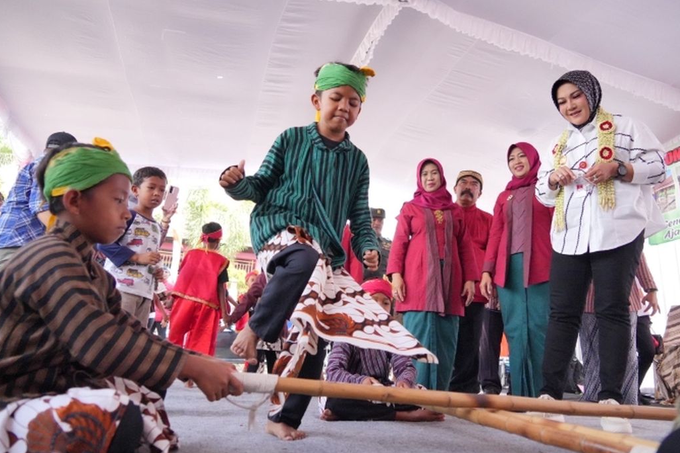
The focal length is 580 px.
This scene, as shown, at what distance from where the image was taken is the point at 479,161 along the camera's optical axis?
26.0 feet

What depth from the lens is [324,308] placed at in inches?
82.4

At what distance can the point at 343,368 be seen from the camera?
9.59ft

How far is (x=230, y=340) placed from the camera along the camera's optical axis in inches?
305

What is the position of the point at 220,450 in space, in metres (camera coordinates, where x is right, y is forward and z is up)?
(-0.34, 1.67, -0.64)

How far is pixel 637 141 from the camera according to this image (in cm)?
256

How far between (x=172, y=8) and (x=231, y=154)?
3.53 m

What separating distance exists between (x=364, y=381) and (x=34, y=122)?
22.1 feet

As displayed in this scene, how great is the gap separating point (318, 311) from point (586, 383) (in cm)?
246

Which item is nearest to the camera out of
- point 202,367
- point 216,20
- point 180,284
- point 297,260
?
point 202,367

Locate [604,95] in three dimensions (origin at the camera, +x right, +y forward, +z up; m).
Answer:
(2.73, 5.86, 1.35)

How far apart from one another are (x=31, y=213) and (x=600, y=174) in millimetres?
2507

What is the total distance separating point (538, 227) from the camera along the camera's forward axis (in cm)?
340

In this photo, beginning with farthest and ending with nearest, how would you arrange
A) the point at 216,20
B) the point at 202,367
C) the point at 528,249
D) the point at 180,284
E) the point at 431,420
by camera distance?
the point at 216,20, the point at 180,284, the point at 528,249, the point at 431,420, the point at 202,367

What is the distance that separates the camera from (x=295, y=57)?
6019 millimetres

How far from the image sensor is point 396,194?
975 centimetres

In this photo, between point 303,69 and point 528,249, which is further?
point 303,69

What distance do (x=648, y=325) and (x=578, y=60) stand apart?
7.94 ft

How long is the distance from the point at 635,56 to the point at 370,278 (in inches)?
123

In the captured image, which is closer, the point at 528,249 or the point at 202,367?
the point at 202,367

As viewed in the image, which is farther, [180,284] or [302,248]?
[180,284]

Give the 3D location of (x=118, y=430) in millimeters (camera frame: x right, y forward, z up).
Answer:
(-468, 1251, -433)

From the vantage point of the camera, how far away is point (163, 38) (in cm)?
572
